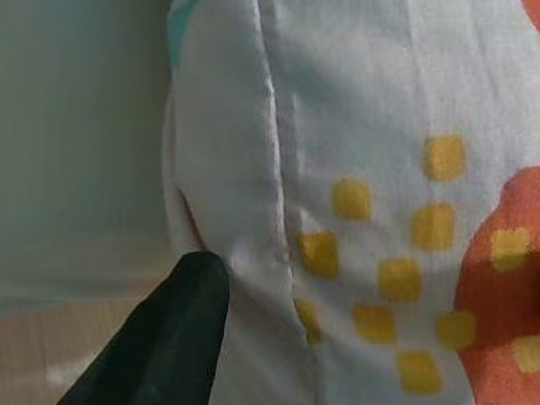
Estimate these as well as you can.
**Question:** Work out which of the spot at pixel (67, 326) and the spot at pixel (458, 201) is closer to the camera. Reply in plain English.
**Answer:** That would be the spot at pixel (458, 201).

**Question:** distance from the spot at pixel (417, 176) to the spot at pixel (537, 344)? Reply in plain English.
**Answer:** Around 4.1 cm.

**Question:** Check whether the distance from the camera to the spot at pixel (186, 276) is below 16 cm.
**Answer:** Yes.

